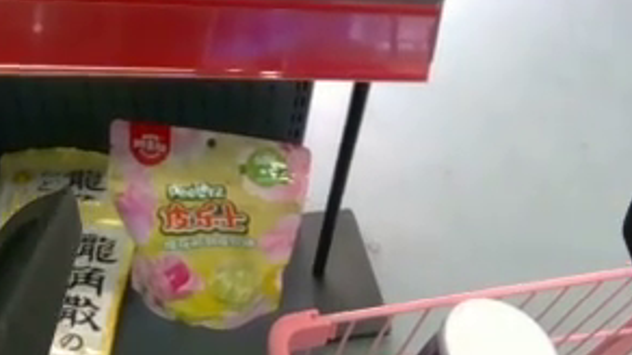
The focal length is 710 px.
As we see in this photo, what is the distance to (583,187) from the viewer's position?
176.8 cm

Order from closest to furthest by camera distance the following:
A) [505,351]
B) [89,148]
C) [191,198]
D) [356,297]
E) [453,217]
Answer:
[505,351]
[191,198]
[89,148]
[356,297]
[453,217]

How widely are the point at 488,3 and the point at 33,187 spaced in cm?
176.6

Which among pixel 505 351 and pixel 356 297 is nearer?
pixel 505 351

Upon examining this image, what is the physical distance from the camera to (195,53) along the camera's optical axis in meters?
0.355

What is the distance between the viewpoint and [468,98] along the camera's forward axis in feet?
6.304

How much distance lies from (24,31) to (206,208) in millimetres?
290

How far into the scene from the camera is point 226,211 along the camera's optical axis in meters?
0.605

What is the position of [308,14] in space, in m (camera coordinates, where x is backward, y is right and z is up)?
(-0.361, -0.005, 0.079)

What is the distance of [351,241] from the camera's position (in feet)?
4.484

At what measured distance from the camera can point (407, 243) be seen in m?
1.569

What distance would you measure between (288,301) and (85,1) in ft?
1.442

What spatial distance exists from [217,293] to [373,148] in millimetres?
1132

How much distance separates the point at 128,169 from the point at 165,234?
0.213 ft

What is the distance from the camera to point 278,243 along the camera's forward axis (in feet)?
2.081

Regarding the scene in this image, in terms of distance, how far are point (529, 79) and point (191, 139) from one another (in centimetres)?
159.7

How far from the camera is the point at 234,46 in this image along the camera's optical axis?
35.8cm

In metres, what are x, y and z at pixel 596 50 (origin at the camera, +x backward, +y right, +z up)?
(-2.153, 0.809, 0.362)

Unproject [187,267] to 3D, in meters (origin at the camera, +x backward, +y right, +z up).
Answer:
(-0.634, -0.117, -0.082)

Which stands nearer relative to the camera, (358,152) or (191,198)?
(191,198)

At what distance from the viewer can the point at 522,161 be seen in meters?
1.795

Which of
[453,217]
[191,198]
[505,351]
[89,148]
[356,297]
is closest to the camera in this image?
[505,351]

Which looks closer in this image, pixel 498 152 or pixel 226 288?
pixel 226 288
